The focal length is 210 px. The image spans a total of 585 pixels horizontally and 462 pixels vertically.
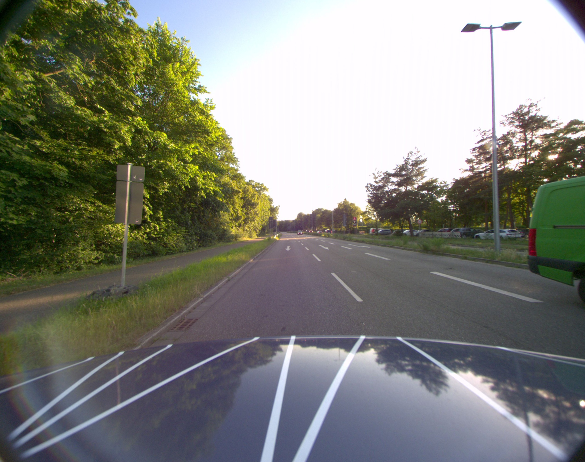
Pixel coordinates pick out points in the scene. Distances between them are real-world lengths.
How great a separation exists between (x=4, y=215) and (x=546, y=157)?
4827 centimetres

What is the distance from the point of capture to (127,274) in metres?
7.59

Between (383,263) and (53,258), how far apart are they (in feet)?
41.7

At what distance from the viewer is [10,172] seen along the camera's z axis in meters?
5.74

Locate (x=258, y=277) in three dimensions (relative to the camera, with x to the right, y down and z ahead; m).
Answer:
(-1.30, 1.64, 7.62)

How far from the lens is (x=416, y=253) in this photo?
12942mm

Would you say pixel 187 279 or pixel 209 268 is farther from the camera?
pixel 209 268

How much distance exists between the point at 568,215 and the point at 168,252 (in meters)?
14.6

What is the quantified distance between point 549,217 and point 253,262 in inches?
410

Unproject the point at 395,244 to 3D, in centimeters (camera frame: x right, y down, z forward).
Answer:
(813, 87, 1633)

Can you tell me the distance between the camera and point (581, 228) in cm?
356

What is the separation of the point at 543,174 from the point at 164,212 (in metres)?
44.8

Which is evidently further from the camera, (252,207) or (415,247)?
(252,207)

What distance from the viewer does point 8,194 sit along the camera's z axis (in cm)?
577

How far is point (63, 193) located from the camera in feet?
22.5

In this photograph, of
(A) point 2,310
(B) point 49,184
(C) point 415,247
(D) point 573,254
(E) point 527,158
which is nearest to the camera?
(D) point 573,254

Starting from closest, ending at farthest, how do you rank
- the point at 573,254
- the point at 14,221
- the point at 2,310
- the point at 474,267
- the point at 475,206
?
the point at 573,254 < the point at 2,310 < the point at 14,221 < the point at 474,267 < the point at 475,206

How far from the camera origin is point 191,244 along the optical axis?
15.7 meters

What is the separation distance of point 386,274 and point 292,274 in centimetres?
345

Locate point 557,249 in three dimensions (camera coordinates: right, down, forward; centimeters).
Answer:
(493, 31, 384)

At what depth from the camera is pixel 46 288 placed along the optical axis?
5483 millimetres

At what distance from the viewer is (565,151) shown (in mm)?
26586

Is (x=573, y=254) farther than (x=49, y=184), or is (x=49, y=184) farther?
(x=49, y=184)
